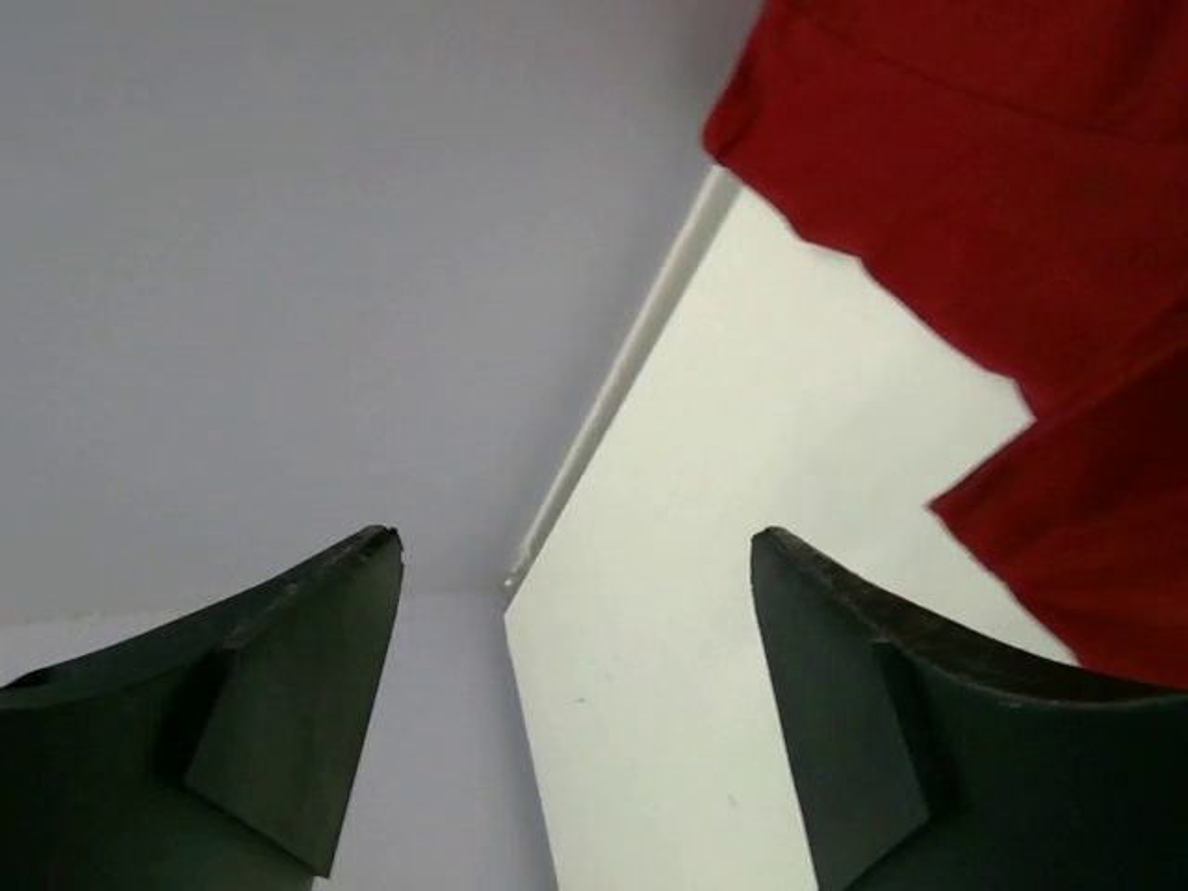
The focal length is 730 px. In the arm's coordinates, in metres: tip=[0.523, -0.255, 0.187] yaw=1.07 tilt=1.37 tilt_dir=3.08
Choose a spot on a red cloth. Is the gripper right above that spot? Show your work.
Red cloth: at (992, 149)
Going straight down, the gripper lands at: (1012, 550)
Offset right in the image: about 0.007 m (measured in the arm's xy plane; from this camera angle, the point appears left of the landing spot)
Offset up in the image: about 0.125 m
Image right, in the arm's axes = (cos(yaw), sin(yaw)) = (cos(1.07), sin(1.07)) = (0.480, 0.877)
Image up, in the arm's axes = (-sin(yaw), cos(yaw)) = (-0.877, 0.480)
Move = offset right * image right + offset up * image up = 0.007 * (0.480, 0.877) + 0.125 * (-0.877, 0.480) = (-0.106, 0.066) m
New position = tip + move = (0.523, -0.255) + (-0.106, 0.066) = (0.417, -0.189) m
Distance to move = sqrt((-0.106)^2 + 0.066^2) = 0.125 m
Lined up (within 0.02 m)? 0.125 >= 0.02, so no
